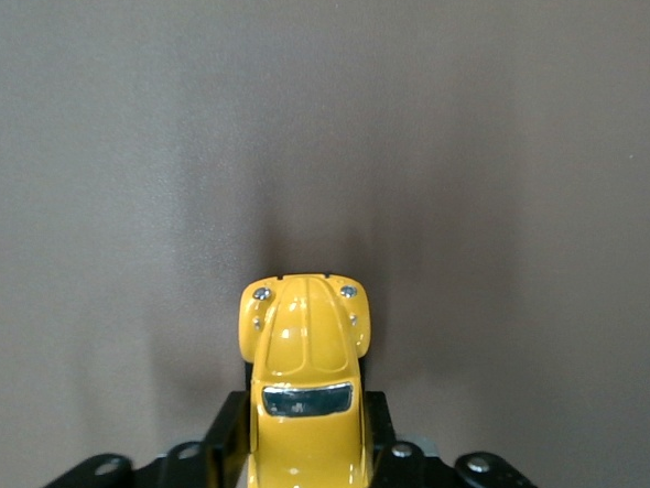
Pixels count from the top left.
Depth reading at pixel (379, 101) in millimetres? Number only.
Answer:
155
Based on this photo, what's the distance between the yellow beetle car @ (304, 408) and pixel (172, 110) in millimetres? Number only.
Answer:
109
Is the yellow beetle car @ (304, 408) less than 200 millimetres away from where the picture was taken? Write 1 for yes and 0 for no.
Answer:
1
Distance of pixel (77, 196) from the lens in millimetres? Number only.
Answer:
148
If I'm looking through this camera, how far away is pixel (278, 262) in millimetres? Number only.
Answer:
157
